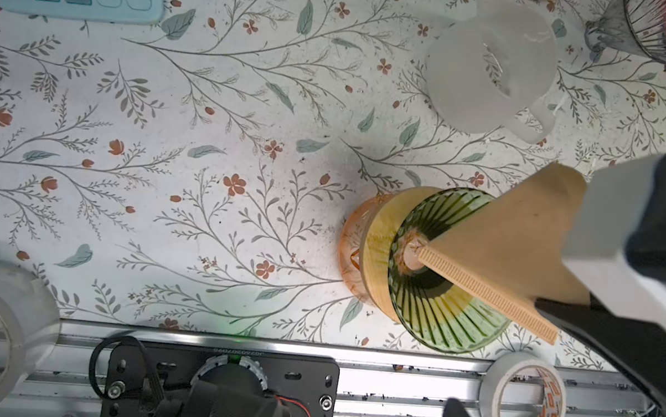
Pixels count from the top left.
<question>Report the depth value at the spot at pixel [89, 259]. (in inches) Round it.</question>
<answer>From where the picture was taken, the spot at pixel [89, 259] is about 13 inches away.</answer>
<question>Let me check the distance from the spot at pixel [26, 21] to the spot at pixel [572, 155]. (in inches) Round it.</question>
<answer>The vector from the spot at pixel [26, 21] to the spot at pixel [572, 155] has a length of 21 inches.</answer>
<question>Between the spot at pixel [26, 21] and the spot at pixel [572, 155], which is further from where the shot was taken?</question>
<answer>Of the spot at pixel [572, 155] and the spot at pixel [26, 21], the camera is farther from the spot at pixel [572, 155].</answer>
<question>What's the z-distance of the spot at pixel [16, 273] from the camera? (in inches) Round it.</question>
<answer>The depth of the spot at pixel [16, 273] is 12 inches.</answer>
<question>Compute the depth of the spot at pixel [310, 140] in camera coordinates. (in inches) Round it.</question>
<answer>Seen from the camera, the spot at pixel [310, 140] lies at a depth of 14 inches.</answer>
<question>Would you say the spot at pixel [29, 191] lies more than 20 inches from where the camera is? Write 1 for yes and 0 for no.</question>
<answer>0</answer>
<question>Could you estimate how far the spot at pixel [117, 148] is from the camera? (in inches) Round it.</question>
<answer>The distance between the lens and the spot at pixel [117, 148] is 13 inches.</answer>
